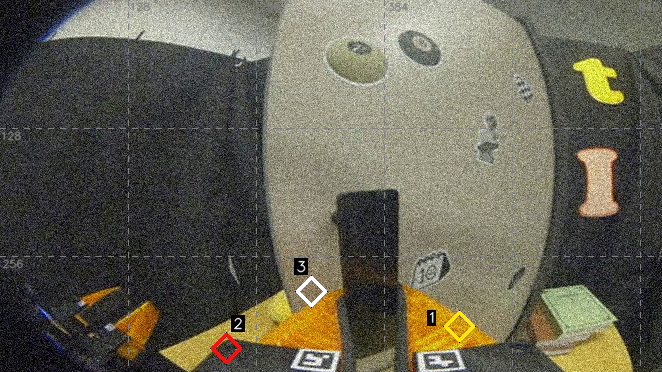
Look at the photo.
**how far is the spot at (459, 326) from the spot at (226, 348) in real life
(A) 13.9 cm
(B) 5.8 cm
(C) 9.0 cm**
C

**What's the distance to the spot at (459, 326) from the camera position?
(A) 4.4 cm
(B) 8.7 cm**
B

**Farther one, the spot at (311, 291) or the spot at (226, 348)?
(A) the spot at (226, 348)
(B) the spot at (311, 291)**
B

